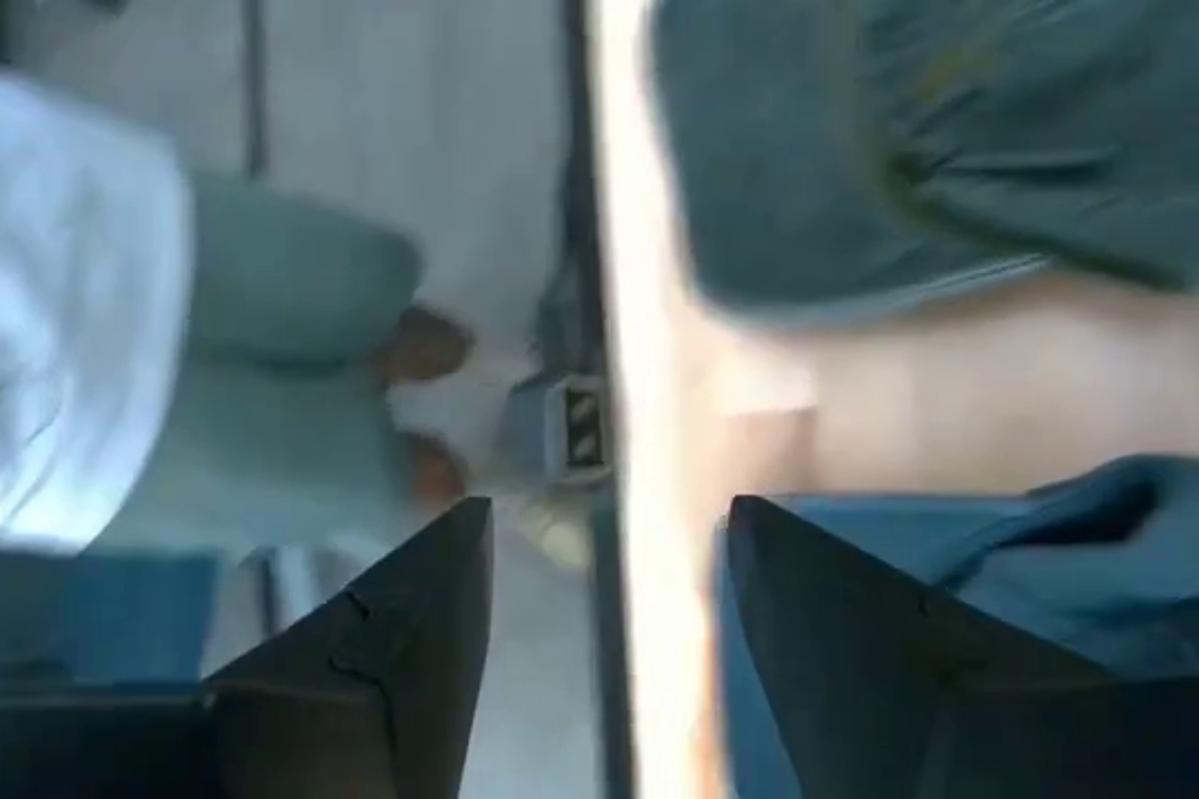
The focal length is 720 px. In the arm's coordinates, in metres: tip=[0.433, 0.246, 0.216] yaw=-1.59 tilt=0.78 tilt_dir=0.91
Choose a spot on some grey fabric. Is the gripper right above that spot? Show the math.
Grey fabric: at (809, 256)
Where the gripper would land: (924, 483)
Offset right in the image ≈ -0.031 m
Offset up in the image ≈ 0.085 m
Image right, in the arm's axes = (cos(yaw), sin(yaw)) = (cos(-1.59), sin(-1.59)) = (-0.019, -1.000)
Image up, in the arm's axes = (-sin(yaw), cos(yaw)) = (1.000, -0.019)
Move = offset right × image right + offset up × image up = -0.031 × (-0.019, -1.000) + 0.085 × (1.000, -0.019) = (0.086, 0.029) m
New position = tip + move = (0.433, 0.246) + (0.086, 0.029) = (0.519, 0.275) m
Length of the move = √(0.086² + 0.029²) = 0.091 m
Lined up (within 0.02 m)? 0.091 ≥ 0.02, so no
